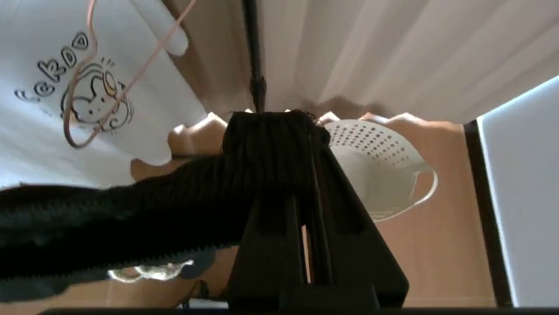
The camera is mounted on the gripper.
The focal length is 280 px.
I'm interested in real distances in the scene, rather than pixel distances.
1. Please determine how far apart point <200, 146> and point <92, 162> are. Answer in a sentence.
My estimate is 0.65 m.
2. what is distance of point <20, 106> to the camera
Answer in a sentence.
The depth is 0.50 m.
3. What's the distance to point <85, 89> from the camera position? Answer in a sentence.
I'd say 0.56 m.
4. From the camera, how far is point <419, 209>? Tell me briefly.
Around 1.33 m.
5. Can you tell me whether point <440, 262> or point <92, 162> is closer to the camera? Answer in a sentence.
The closer one is point <92, 162>.
